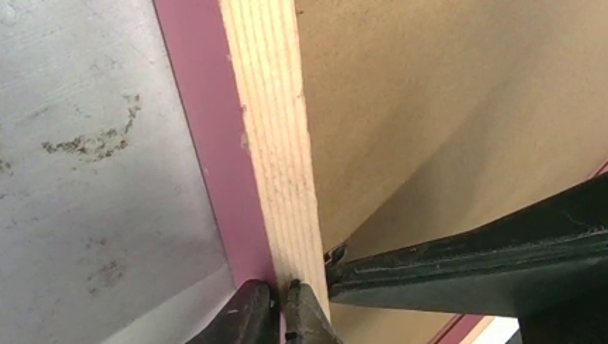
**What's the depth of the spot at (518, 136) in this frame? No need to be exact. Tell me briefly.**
Depth: 242 millimeters.

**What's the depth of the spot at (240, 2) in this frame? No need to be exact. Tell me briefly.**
Depth: 97 millimeters.

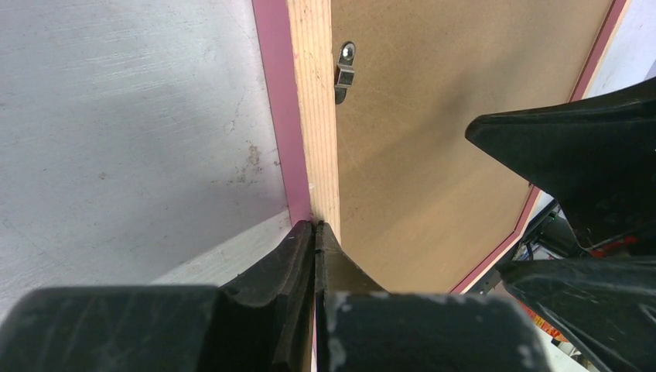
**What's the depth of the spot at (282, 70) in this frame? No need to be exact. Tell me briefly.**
Depth: 111 millimeters.

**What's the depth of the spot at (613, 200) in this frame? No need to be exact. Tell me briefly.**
Depth: 172 millimeters.

